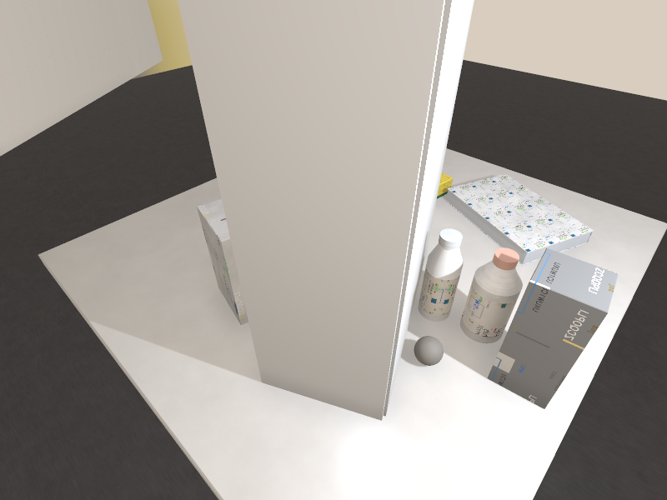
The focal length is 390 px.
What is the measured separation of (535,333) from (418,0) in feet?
1.24

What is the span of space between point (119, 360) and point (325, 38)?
0.52 meters

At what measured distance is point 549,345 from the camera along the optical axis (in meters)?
0.45

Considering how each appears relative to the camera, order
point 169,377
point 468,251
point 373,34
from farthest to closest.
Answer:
point 468,251 → point 169,377 → point 373,34

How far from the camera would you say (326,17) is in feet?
0.75

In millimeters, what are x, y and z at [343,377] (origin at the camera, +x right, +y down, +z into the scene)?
(12, 149, 459)

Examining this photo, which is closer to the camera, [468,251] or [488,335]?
[488,335]

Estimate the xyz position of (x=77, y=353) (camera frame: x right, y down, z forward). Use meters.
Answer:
(-1.032, 0.419, 1.596)

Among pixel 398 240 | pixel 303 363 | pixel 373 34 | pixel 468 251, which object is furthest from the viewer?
pixel 468 251

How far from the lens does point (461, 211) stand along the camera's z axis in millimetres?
834

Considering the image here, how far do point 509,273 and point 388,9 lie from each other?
0.39m

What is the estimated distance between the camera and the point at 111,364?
155.6 cm

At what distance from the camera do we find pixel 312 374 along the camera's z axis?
0.48m

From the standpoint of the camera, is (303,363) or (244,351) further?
(244,351)

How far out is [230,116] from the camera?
29.1 centimetres

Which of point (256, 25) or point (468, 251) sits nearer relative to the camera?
point (256, 25)

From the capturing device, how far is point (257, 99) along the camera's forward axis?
27.6 cm

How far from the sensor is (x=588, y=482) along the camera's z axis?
4.001 feet

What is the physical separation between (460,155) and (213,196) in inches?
25.13

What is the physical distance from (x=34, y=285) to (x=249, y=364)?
1.88 m

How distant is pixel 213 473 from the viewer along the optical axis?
0.44 meters

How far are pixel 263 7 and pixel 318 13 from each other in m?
0.04

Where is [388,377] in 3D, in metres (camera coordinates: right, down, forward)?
(0.059, 0.139, 0.430)
